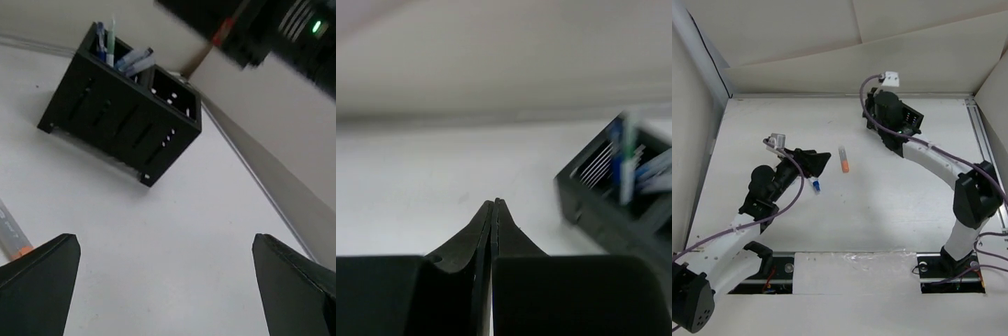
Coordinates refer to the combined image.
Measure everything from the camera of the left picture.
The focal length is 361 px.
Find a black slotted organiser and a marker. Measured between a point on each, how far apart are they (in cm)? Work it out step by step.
Black slotted organiser: pixel (124, 104), depth ≈ 47.0 cm
Marker: pixel (3, 226), depth ≈ 36.9 cm
Difference in the image plane ≈ 18.9 cm
Depth difference = 47.0 − 36.9 = 10.1 cm
Distance = √(difference in the image plane² + depth difference²) = √(18.9² + 10.1²) = 21.4 cm
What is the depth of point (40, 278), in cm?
10.8
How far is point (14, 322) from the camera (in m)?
0.091
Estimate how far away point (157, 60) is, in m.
0.859
